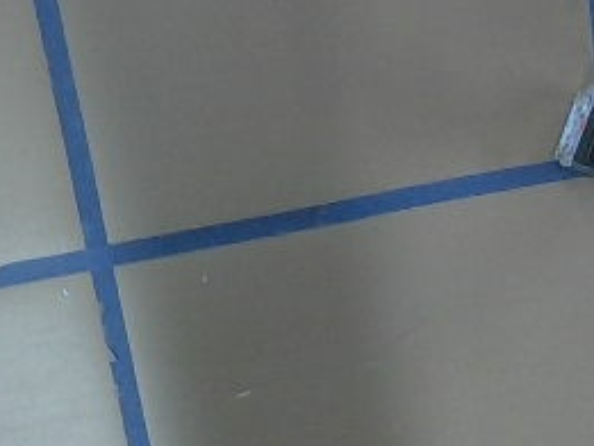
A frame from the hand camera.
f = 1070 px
[request] how far away is pixel (406, 317) from the camera in this shot
Use cm.
[reply] Roughly 48.5cm from the viewpoint.
[request] Is pixel (522, 78) more than 30cm from where the picture was taken? Return a boolean.
[reply] True
[request] Length of the straight line joining pixel (192, 262) and pixel (128, 335) in cm?
[reply] Straight line: 4.3cm.
[request] What distance is there between pixel (33, 276) and pixel (256, 153) in cm?
[reply] The distance is about 11.0cm.
[request] How far away from the viewer does pixel (33, 276) sit in cm?
[reply] About 46.1cm.
[request] What's the camera's distance to pixel (128, 335) in cm?
[reply] Approximately 47.0cm.
[request] what depth is pixel (242, 85) at
Use cm.
[reply] It's 46.2cm away.
